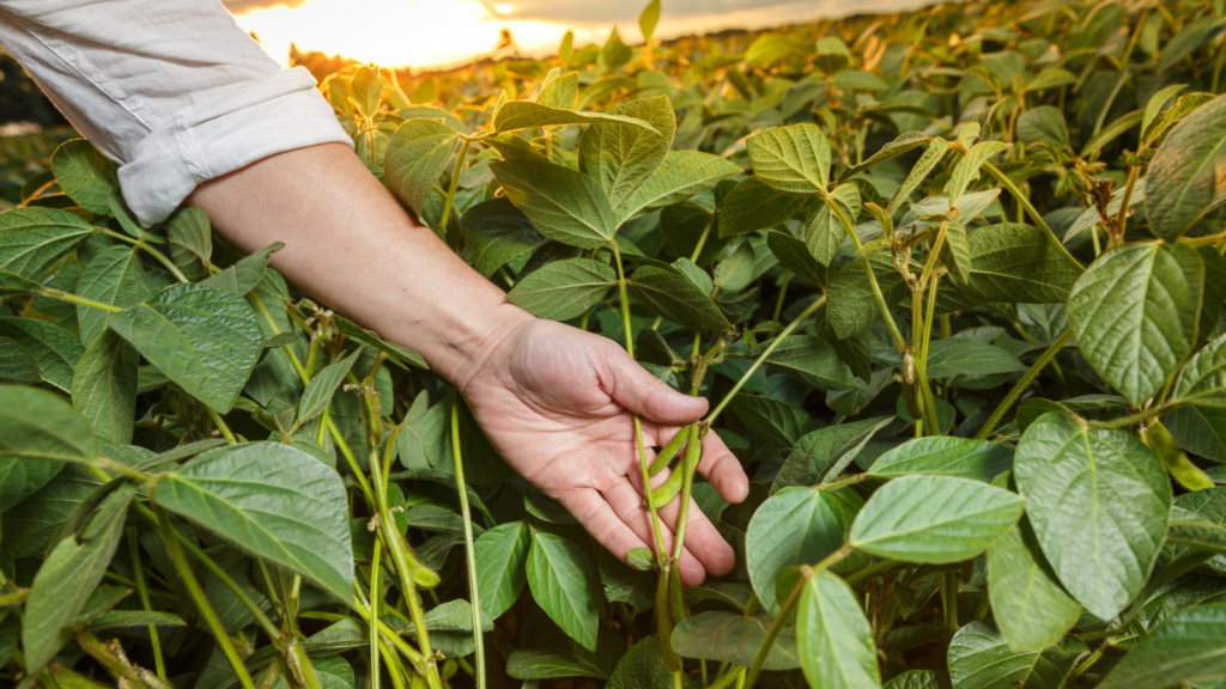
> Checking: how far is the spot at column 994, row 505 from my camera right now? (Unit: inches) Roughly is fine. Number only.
10
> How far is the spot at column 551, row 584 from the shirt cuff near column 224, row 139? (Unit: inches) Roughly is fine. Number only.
13
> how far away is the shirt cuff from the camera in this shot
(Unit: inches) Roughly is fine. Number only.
18
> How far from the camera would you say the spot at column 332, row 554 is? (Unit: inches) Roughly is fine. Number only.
10
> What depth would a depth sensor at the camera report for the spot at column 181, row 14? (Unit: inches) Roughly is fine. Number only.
18
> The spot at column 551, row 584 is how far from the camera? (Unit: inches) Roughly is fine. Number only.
15
